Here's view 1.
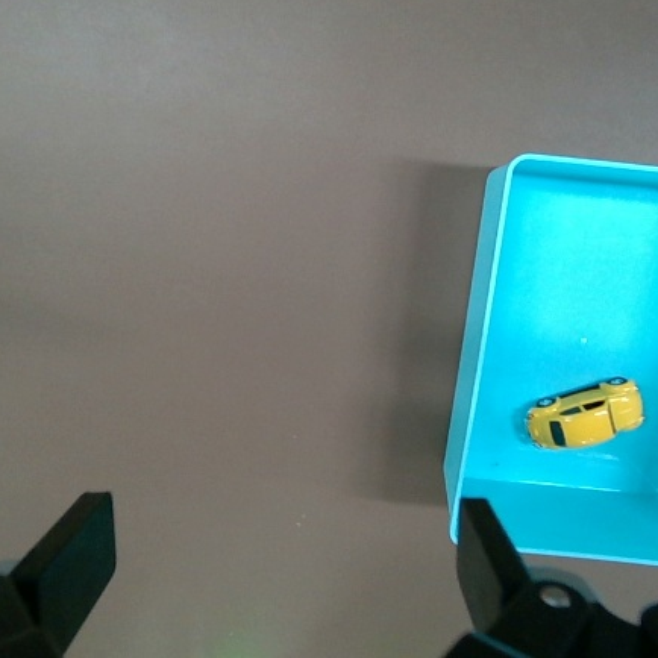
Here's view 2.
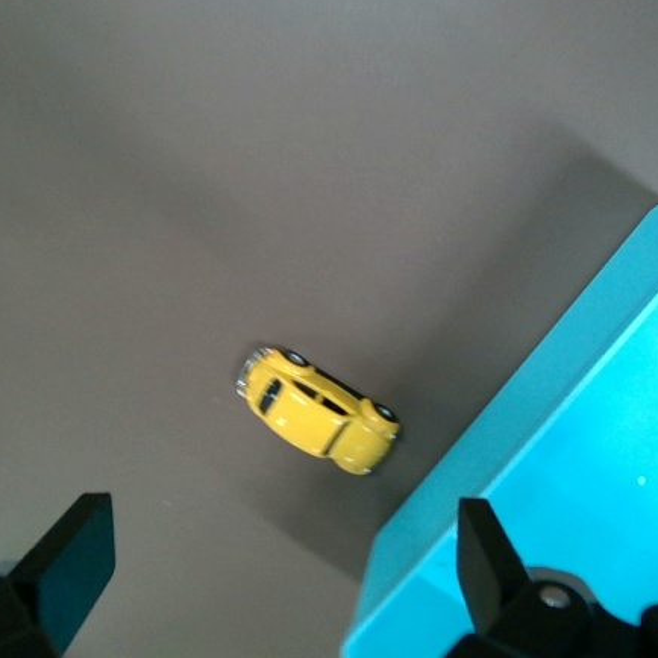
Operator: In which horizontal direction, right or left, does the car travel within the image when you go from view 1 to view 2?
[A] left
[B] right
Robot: [A]
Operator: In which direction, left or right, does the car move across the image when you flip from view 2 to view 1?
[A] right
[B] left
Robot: [A]
